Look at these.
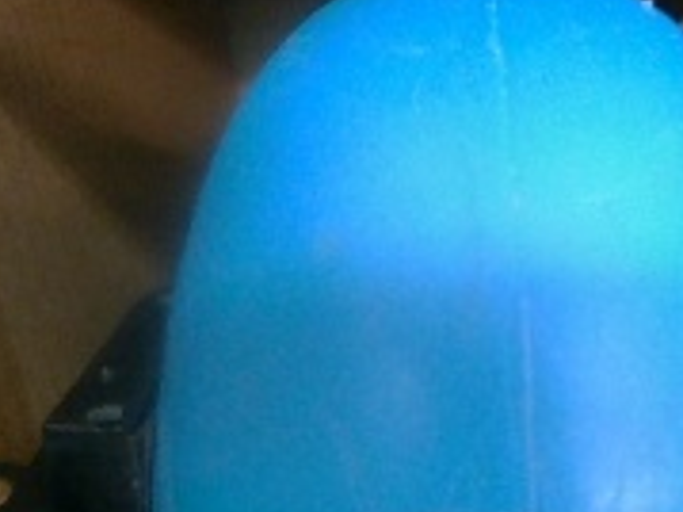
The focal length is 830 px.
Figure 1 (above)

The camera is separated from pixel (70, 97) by 11.9 centimeters.
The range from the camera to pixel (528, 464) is 6.2 centimeters.
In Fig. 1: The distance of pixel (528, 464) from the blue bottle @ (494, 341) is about 1.0 centimeters.
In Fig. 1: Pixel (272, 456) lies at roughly 6.7 centimeters from the camera.
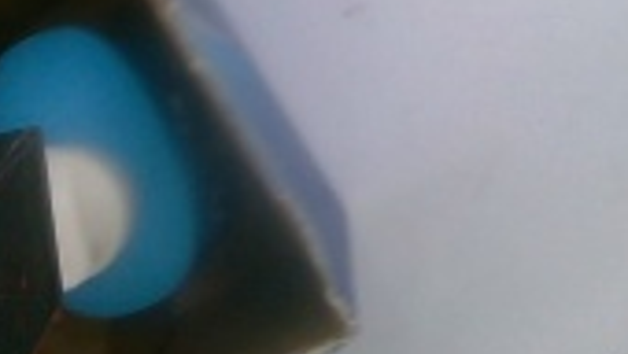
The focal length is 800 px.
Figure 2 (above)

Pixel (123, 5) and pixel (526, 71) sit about 19.2 centimeters from each other.
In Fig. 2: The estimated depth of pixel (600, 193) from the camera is 39.2 centimeters.
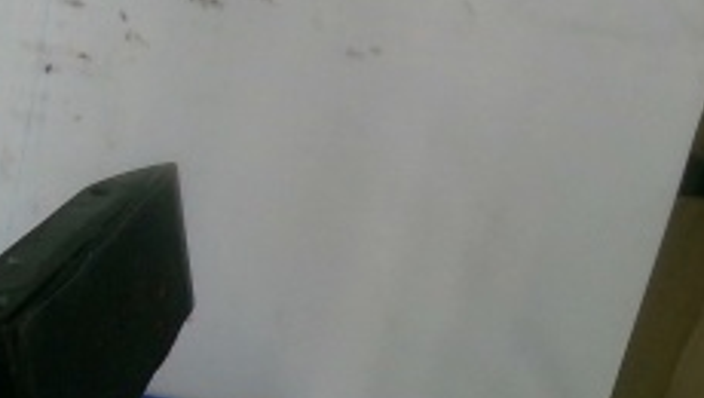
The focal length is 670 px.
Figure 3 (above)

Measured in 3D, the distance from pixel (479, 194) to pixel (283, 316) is 10.8 centimeters.
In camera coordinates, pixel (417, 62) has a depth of 29.1 centimeters.
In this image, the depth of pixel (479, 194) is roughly 30.2 centimeters.
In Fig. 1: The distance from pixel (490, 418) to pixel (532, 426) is 0.3 centimeters.
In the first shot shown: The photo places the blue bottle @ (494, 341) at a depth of 6.5 centimeters.
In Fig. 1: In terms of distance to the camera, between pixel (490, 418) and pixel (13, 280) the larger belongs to pixel (13, 280).
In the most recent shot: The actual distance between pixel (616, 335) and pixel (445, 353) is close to 8.2 centimeters.
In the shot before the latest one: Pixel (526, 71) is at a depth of 38.2 centimeters.
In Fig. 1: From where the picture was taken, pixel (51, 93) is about 11.4 centimeters away.
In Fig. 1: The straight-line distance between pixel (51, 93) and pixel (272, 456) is 6.9 centimeters.
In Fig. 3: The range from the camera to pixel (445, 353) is 31.8 centimeters.
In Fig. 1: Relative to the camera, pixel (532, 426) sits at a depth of 6.3 centimeters.
